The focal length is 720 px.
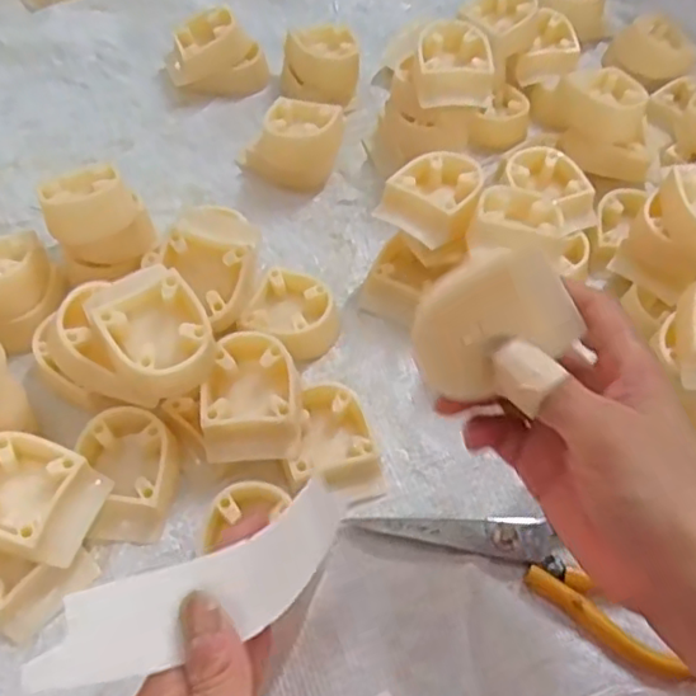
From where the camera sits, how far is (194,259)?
1.247ft

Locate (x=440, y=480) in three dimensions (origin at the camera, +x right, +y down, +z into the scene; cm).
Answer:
(4.7, 6.7, 36.6)

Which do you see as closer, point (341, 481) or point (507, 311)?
point (507, 311)

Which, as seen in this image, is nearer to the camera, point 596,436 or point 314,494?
point 596,436

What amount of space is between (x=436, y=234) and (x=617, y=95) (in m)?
0.184

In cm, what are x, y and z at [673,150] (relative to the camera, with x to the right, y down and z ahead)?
(22.2, -13.5, 49.3)

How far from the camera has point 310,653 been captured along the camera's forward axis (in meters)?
0.317

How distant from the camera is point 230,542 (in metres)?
0.263

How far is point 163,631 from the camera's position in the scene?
237 mm

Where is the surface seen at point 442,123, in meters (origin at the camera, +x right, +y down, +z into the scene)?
(0.060, -0.143, 0.462)

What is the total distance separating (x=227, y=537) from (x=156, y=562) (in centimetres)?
8.8

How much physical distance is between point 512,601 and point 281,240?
0.818 ft

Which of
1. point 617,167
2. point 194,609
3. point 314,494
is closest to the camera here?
point 194,609

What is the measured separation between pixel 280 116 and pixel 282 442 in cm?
23.7

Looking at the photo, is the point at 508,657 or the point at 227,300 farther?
the point at 227,300

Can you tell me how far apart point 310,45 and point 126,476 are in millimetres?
334

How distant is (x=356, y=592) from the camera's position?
327mm

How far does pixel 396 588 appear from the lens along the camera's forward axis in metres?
0.330

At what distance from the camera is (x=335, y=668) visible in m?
0.313

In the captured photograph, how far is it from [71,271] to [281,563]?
0.243m

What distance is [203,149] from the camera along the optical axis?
50.8 centimetres

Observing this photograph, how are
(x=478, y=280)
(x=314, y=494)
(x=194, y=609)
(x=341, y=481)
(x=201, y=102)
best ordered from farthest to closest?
(x=201, y=102)
(x=341, y=481)
(x=314, y=494)
(x=478, y=280)
(x=194, y=609)

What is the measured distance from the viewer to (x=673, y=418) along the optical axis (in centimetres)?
26.0
